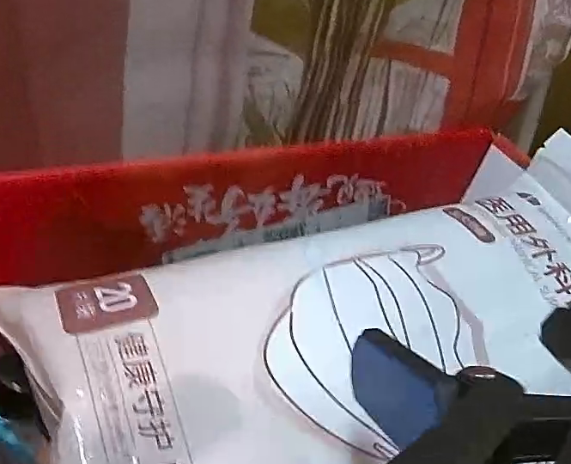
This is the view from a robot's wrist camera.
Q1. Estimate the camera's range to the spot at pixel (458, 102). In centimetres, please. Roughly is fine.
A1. roughly 55 cm

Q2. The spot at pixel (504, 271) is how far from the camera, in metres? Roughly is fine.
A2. roughly 0.24 m

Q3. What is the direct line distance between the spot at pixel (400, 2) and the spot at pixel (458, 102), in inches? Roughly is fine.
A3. roughly 4 in

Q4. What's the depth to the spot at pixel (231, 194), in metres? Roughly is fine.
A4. roughly 0.31 m

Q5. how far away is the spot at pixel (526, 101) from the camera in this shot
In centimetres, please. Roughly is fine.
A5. roughly 56 cm

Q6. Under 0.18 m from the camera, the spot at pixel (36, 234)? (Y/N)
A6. N

